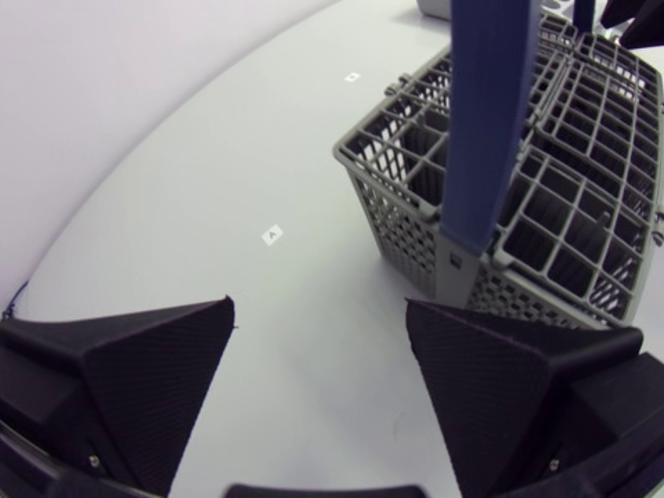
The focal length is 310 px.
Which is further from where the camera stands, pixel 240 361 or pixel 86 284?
pixel 86 284

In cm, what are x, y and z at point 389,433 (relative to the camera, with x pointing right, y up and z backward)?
(3.9, -12.5, -18.3)

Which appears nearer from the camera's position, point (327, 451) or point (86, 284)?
point (327, 451)

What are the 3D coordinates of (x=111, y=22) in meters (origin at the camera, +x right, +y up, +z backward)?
(-0.348, 0.347, -0.301)

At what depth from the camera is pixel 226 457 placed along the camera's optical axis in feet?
0.66

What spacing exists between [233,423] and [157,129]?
484 mm

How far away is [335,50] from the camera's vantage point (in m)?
0.41

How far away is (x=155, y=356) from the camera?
0.06 meters

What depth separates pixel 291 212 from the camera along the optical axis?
0.29 metres

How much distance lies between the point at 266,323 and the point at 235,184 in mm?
163

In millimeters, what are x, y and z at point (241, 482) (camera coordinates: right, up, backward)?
(-68, -184, -188)

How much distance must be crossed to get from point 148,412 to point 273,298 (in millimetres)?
199

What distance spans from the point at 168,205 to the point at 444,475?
0.40 metres

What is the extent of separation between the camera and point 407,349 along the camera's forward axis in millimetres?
206

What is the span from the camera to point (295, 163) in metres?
0.32

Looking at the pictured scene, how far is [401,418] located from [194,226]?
275 millimetres

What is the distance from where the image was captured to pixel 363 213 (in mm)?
265

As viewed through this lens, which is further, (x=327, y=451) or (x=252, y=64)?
(x=252, y=64)

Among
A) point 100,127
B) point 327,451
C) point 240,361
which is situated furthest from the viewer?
point 100,127

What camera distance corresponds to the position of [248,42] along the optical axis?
487mm

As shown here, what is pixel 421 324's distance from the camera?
9.8 cm

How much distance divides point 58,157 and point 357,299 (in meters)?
0.54

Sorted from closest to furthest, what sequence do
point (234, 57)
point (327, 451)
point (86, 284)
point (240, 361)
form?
point (327, 451)
point (240, 361)
point (86, 284)
point (234, 57)
